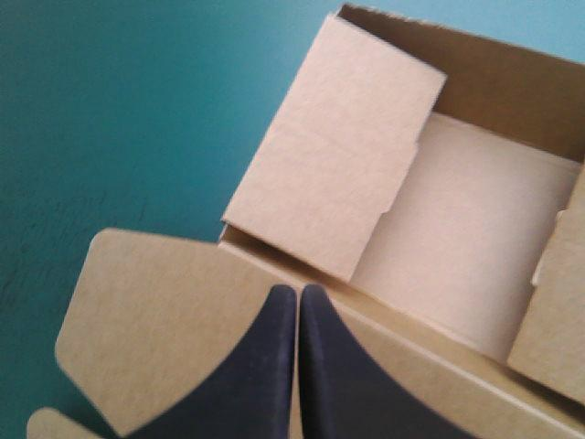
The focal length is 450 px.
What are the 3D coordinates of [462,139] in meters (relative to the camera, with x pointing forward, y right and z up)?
(0.393, 0.148, 0.051)

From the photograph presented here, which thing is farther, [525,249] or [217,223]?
[217,223]

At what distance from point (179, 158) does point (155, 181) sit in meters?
0.033

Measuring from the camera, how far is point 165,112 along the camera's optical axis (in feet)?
1.574

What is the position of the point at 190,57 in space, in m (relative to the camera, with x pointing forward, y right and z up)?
(0.496, -0.110, 0.154)

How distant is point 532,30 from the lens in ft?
1.387

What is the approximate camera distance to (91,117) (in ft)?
1.635

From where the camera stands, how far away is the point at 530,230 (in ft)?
1.185

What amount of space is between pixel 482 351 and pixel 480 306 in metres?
0.033

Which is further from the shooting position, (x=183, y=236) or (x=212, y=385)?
(x=183, y=236)

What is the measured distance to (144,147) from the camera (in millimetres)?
472

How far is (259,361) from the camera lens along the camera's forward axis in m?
0.081

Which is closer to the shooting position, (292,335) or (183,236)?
(292,335)

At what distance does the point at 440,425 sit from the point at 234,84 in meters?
0.444

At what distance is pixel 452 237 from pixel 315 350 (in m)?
0.311

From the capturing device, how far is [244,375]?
7.7 cm

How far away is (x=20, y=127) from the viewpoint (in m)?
0.514
